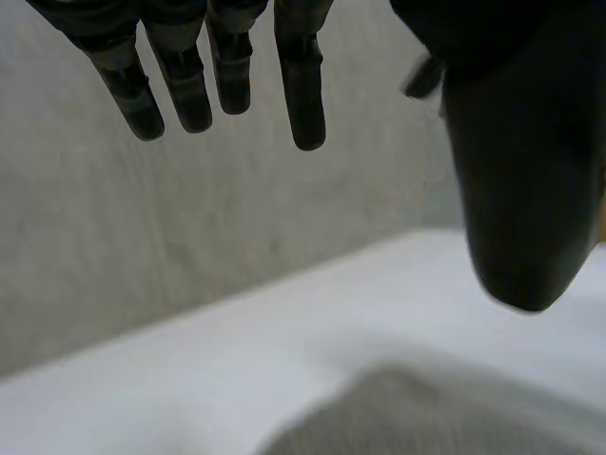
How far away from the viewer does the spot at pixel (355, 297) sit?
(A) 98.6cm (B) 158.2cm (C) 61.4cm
C
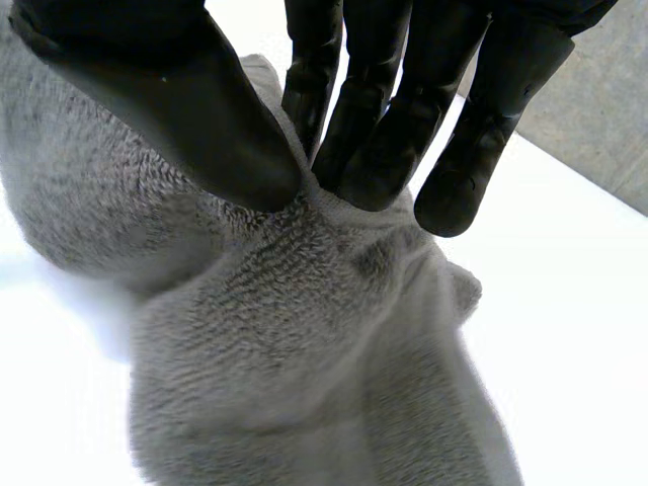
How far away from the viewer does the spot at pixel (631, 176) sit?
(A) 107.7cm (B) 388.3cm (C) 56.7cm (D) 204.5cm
C
